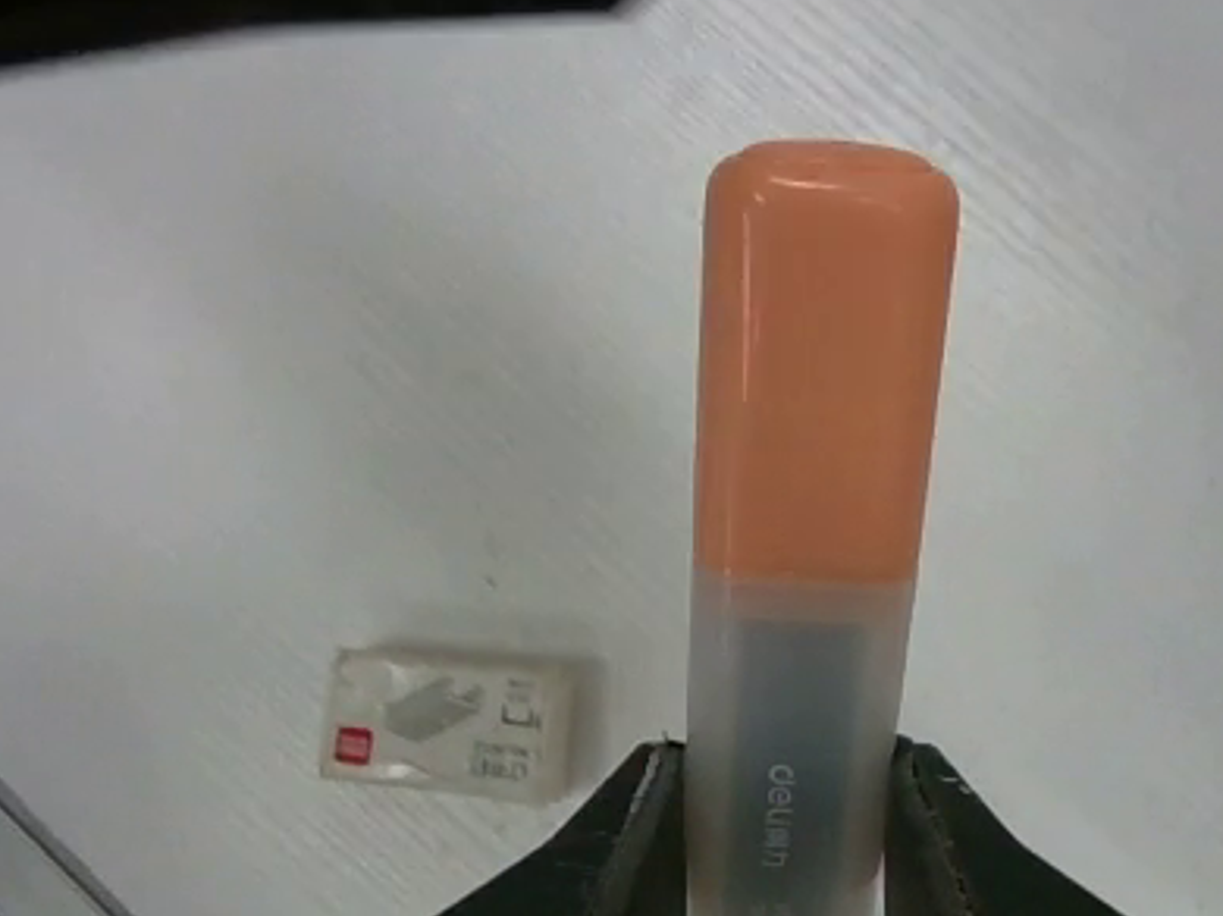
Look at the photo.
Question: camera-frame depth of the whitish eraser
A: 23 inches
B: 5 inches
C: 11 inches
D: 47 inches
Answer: C

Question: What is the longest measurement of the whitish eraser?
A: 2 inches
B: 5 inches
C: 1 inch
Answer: A

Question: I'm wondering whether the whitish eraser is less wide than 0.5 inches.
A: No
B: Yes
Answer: A

